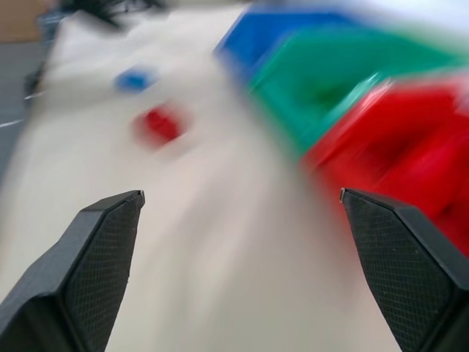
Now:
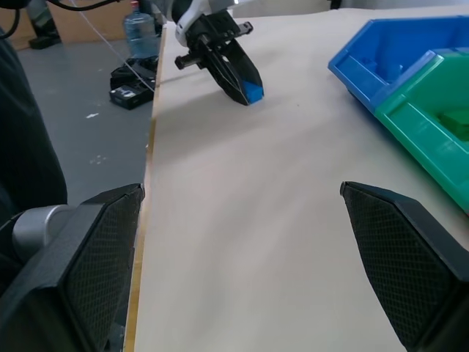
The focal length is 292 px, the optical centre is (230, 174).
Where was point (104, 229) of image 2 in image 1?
on the gripper
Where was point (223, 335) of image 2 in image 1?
hidden
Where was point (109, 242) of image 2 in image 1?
on the gripper
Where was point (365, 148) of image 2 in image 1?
[236, 124]
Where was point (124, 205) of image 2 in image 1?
on the gripper
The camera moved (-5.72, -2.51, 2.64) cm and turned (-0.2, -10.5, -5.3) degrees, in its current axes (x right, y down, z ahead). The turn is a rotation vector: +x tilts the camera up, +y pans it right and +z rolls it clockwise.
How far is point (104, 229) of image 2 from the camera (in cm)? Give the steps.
Same point in image 1: it moves with the camera, so can't triangulate
Estimated depth ≈ 6.9 cm
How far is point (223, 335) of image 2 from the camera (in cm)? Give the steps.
Same point in image 1: hidden, so can't triangulate
Estimated depth ≈ 14.9 cm
